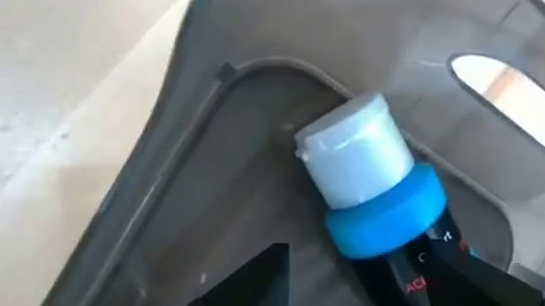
[request] If the two vertical halves of the frame changed places, would the white cap at [355, 155] be found to the left of the centre line?
A) no
B) yes
[reply] B
[request] Which way should the white cap at [355, 155] slide to get farther from the centre of the photo, left or right?
A) right
B) left
[reply] A
